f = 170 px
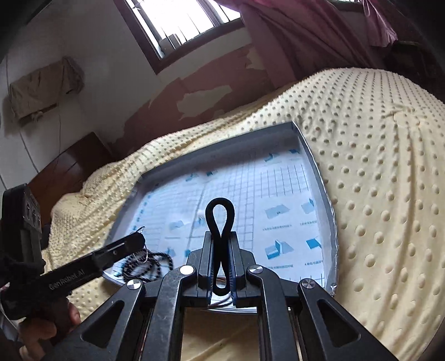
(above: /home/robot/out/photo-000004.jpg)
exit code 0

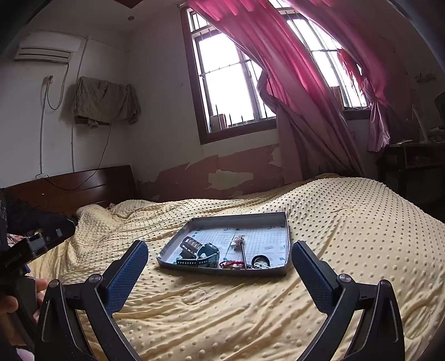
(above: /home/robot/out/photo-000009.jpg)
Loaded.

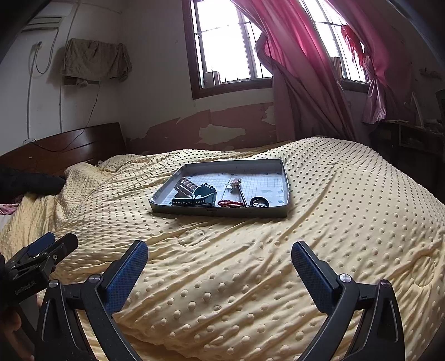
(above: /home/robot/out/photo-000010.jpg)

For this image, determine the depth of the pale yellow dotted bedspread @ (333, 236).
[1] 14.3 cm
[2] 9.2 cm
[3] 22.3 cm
[3] 22.3 cm
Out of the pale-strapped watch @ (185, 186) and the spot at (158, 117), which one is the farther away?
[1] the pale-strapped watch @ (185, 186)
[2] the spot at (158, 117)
[2] the spot at (158, 117)
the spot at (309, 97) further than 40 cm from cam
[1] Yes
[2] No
[1] Yes
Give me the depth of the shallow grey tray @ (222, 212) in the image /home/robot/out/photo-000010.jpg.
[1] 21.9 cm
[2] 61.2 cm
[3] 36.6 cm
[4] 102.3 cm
[3] 36.6 cm
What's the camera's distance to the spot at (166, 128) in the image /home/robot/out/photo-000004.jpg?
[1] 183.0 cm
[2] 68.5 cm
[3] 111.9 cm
[3] 111.9 cm
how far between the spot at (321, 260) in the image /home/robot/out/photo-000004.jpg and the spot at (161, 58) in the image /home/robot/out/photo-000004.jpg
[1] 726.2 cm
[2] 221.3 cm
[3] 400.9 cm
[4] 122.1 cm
[4] 122.1 cm
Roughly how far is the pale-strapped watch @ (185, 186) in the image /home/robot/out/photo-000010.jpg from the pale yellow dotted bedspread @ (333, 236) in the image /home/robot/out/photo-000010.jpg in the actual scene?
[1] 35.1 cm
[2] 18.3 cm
[1] 35.1 cm
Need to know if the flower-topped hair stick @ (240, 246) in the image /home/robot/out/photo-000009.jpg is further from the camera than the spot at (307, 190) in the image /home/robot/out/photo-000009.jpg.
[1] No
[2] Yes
[1] No
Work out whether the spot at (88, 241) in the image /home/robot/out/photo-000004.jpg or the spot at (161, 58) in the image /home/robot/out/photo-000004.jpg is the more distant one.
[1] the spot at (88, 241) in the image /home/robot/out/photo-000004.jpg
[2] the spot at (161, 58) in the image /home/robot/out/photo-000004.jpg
[2] the spot at (161, 58) in the image /home/robot/out/photo-000004.jpg
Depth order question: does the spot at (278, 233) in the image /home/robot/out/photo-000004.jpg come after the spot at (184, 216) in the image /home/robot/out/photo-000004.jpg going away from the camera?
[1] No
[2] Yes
[1] No
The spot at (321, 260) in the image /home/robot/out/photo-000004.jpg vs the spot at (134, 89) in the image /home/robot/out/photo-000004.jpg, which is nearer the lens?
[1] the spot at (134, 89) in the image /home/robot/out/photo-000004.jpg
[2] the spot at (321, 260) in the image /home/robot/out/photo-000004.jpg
[2] the spot at (321, 260) in the image /home/robot/out/photo-000004.jpg
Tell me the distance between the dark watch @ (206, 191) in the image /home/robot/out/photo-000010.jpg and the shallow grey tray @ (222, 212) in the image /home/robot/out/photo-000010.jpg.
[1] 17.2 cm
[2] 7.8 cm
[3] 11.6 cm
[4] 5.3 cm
[2] 7.8 cm
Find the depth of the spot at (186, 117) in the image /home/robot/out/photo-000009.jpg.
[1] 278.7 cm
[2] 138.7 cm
[2] 138.7 cm
